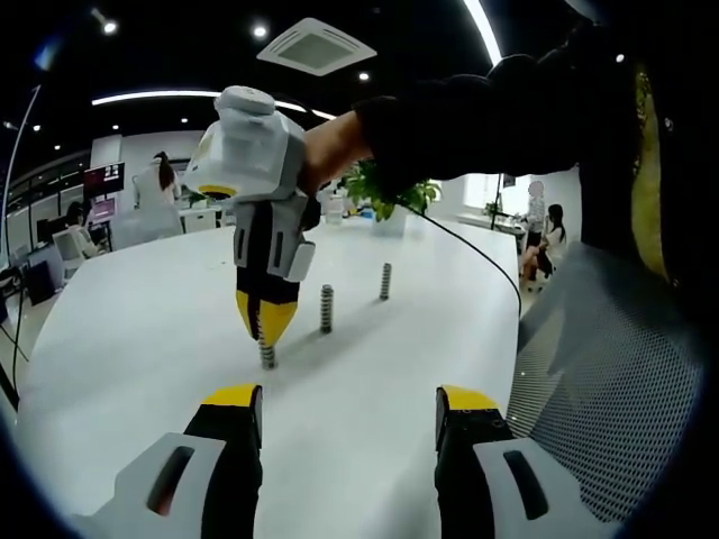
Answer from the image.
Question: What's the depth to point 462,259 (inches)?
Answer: 26.4

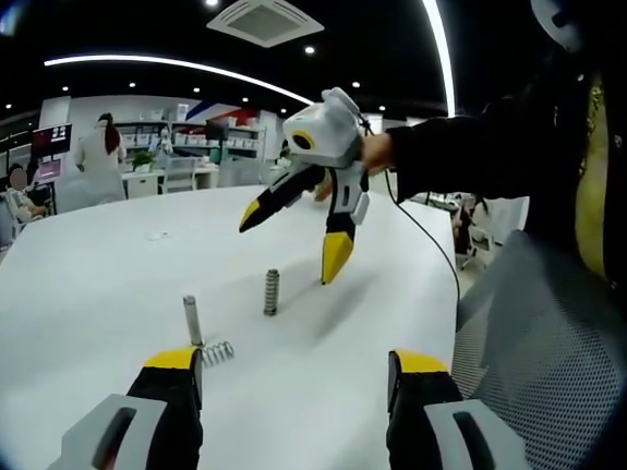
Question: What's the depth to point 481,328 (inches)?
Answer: 9.8

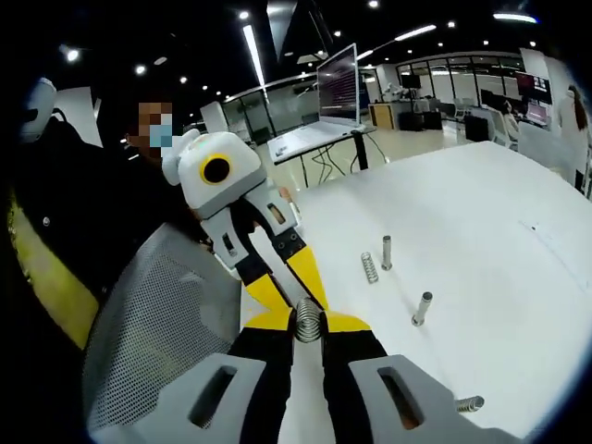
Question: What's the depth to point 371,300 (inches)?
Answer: 9.3

